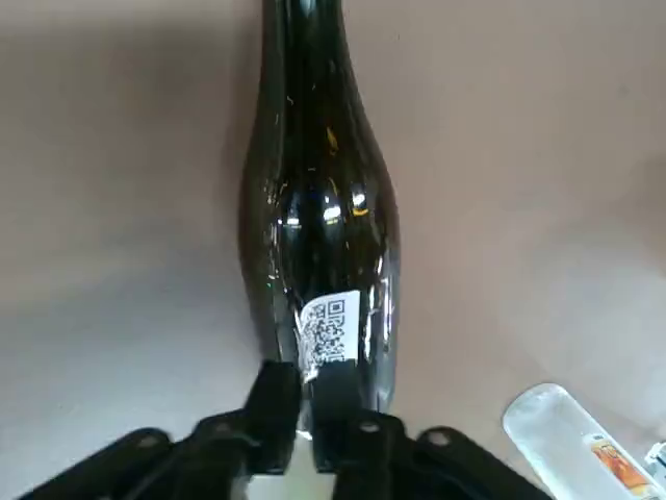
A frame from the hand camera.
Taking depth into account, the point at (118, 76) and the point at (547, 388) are 20.5 in apart.
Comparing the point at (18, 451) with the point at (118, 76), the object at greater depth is the point at (18, 451).
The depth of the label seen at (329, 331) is 7.5 in.
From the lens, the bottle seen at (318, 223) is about 7.0 in away.
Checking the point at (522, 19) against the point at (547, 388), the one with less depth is the point at (522, 19).
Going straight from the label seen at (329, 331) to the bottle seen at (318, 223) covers 2.0 in.
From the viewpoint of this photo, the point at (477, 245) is 12.4 in away.
